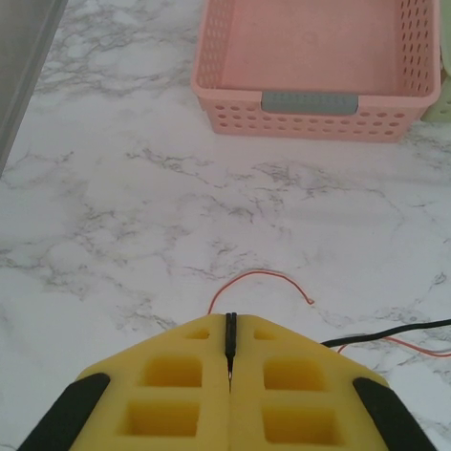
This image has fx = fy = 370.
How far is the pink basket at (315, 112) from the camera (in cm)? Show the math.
Actual span: about 20.8 cm
Edges: (195, 66), (439, 66)
Span in pixels = 439 - 195 = 244 px
Depth = focal length * actual span / span in pixels = 370 * 20.8 / 244 = 31.5 cm
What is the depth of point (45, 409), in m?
0.328
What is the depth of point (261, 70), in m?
0.423
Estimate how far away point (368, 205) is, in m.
0.360
